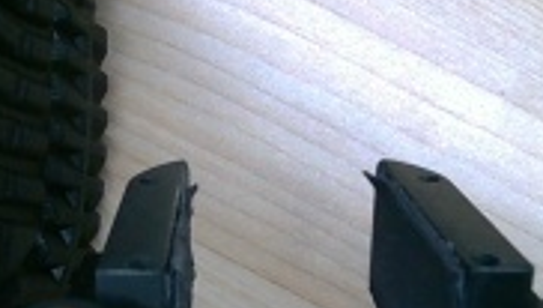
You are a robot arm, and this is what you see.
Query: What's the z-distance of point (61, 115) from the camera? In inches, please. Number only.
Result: 5.9
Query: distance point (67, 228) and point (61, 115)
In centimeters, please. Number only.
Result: 2.7
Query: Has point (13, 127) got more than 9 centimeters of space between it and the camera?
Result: Yes.
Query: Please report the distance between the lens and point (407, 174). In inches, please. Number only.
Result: 3.9
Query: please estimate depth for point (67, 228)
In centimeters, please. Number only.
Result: 15.3
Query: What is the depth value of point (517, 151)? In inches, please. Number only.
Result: 7.1
